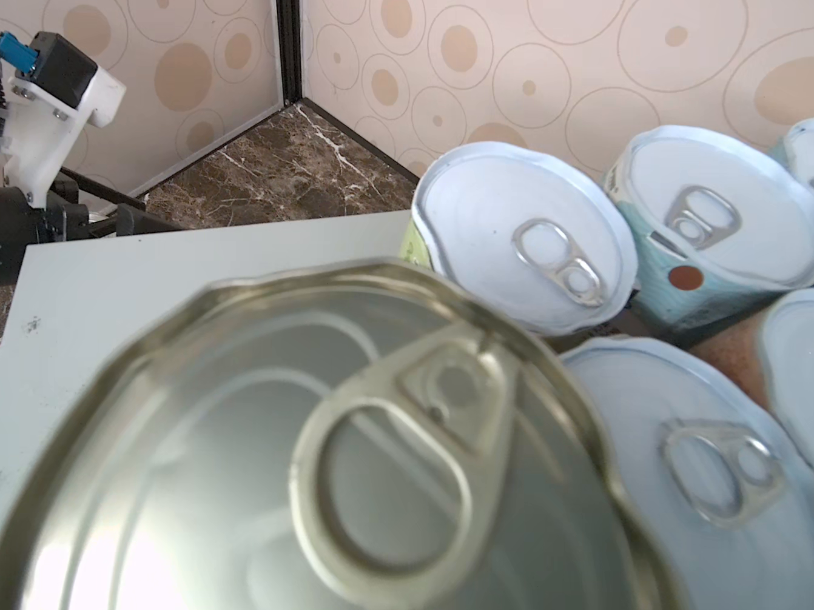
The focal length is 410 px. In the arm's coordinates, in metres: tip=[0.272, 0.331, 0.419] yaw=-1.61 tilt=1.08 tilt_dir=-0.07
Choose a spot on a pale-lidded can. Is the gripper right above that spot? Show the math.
Pale-lidded can: at (731, 228)
Spot straight below the gripper: (344, 504)
Error right in the picture ≈ 0.139 m
Error up in the picture ≈ 0.082 m
Picture right, in the arm's axes = (cos(yaw), sin(yaw)) = (cos(-1.61), sin(-1.61)) = (-0.039, -0.999)
Picture up, in the arm's axes = (-sin(yaw), cos(yaw)) = (0.999, -0.039)
Move = error right × picture right + error up × picture up = 0.139 × (-0.039, -0.999) + 0.082 × (0.999, -0.039) = (0.076, -0.142) m
Target = tip + move = (0.272, 0.331) + (0.076, -0.142) = (0.348, 0.189) m
Length of the move = √(0.076² + (-0.142)²) = 0.161 m
Lined up (within 0.02 m)? 0.161 ≥ 0.02, so no
